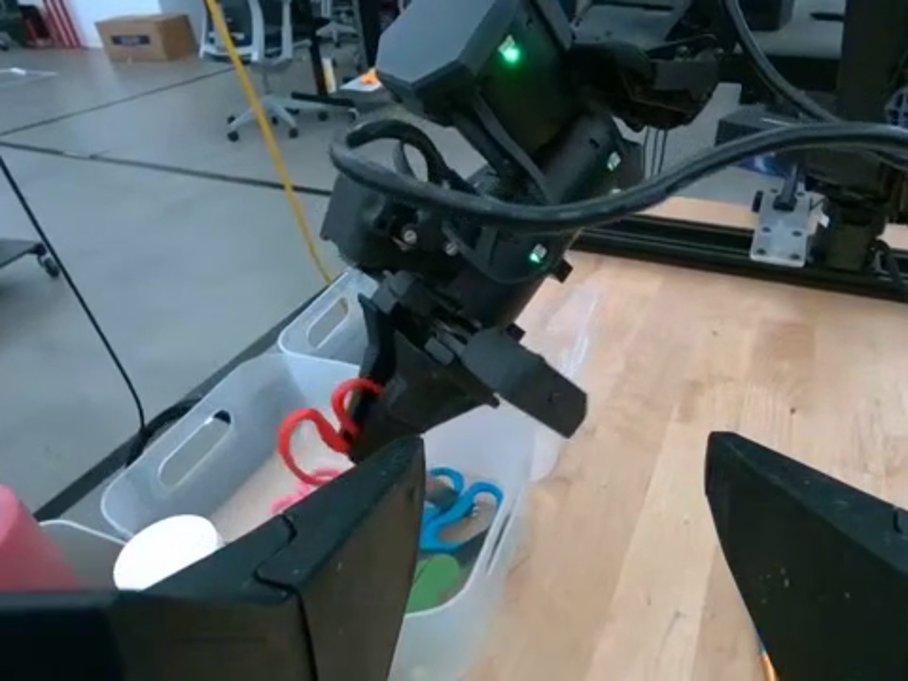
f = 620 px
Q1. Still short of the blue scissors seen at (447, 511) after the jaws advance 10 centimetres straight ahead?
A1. yes

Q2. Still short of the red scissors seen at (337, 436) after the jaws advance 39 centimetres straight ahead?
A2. no

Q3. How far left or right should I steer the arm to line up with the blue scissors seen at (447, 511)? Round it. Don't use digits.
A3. left: four centimetres

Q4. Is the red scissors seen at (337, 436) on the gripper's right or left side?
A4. left

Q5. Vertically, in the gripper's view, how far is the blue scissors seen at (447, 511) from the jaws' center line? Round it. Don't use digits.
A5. down: sixteen centimetres

